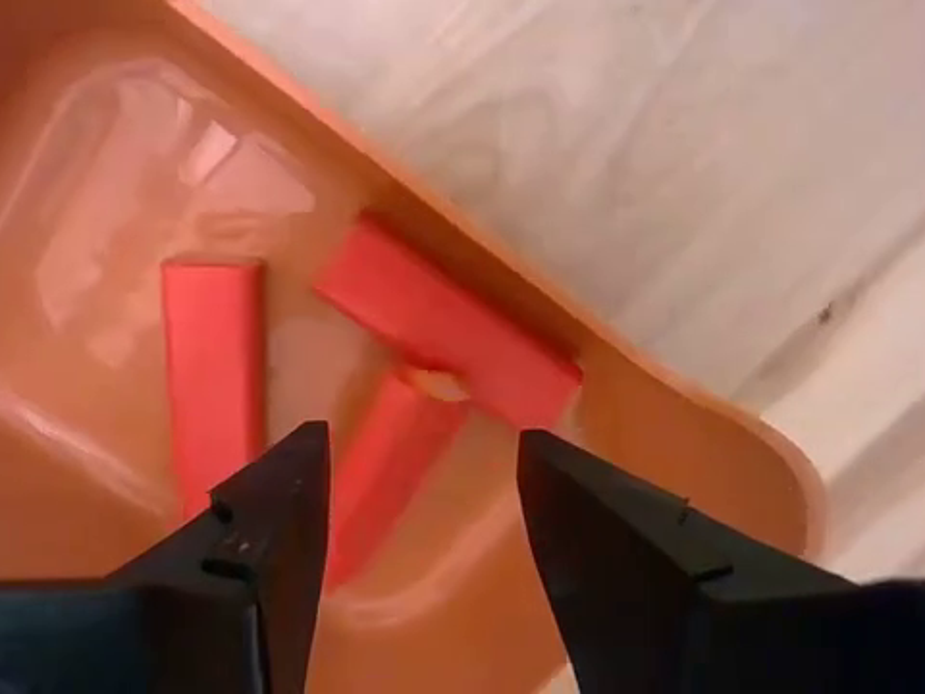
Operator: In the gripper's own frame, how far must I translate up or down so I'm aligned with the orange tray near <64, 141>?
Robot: Up 52 mm
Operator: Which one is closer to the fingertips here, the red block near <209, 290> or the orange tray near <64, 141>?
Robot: The red block
